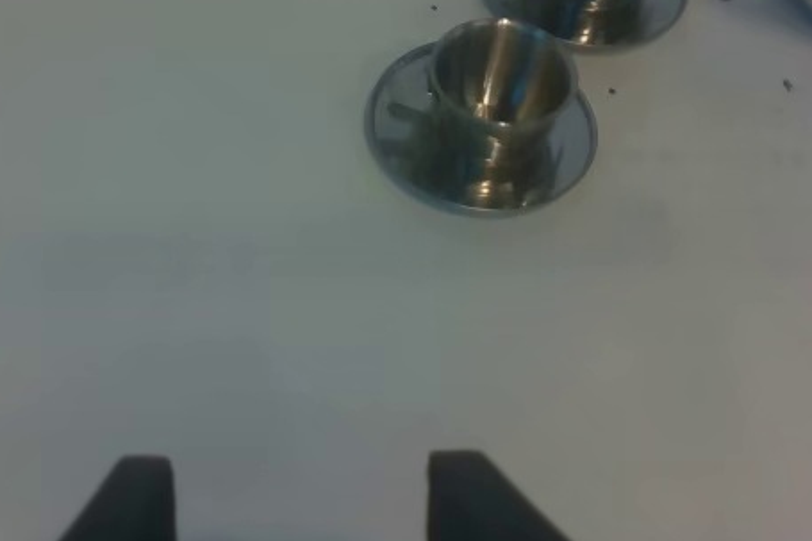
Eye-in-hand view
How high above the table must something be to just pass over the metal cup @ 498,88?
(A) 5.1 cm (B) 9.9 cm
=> A
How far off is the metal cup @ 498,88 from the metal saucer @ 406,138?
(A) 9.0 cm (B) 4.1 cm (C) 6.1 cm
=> B
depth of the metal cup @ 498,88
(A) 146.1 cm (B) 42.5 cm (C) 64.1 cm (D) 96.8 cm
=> B
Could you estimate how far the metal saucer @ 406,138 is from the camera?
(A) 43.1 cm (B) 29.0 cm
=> A
